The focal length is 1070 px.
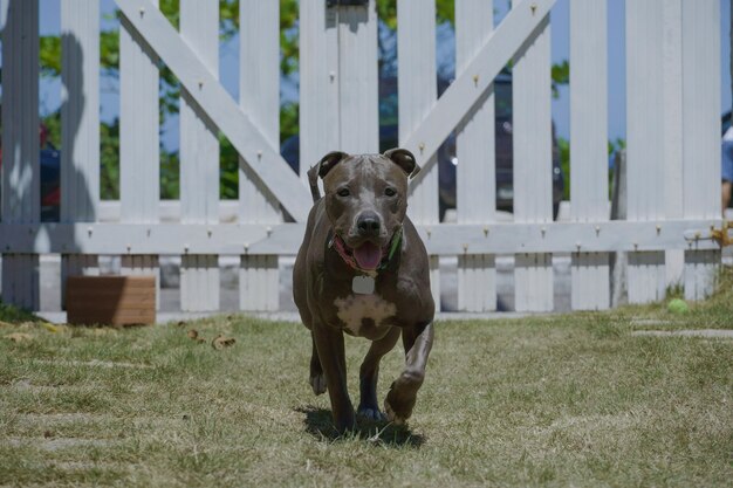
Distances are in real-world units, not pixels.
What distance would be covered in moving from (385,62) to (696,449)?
13944 millimetres

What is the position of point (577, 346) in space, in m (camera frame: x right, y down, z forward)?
(1.25, 0.61, 6.32)

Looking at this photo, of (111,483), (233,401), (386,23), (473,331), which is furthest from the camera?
(386,23)

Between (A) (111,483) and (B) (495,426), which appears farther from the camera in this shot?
(B) (495,426)

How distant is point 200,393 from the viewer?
16.9ft

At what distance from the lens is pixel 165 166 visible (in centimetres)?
1756

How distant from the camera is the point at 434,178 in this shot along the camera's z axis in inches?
320

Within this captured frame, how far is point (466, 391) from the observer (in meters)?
5.36

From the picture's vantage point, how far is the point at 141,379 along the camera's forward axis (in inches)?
209

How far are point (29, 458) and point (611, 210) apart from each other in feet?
22.8

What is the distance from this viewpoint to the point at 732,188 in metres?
9.07

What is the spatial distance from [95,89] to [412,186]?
2.55 m

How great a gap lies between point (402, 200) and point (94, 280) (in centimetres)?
393

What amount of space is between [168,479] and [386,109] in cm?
770

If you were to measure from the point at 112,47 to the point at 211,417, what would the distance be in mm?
13686

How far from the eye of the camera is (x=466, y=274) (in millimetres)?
8156

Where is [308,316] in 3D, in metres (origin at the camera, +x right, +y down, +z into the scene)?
(-0.27, 0.34, 5.04)

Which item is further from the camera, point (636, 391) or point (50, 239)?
point (50, 239)

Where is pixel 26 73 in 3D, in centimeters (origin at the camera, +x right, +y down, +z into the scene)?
(-263, -132, 825)

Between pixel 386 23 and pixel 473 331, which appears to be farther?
pixel 386 23

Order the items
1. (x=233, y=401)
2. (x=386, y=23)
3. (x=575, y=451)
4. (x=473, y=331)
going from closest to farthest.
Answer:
1. (x=575, y=451)
2. (x=233, y=401)
3. (x=473, y=331)
4. (x=386, y=23)

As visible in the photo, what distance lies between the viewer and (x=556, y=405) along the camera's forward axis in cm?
493

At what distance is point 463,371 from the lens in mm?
5871
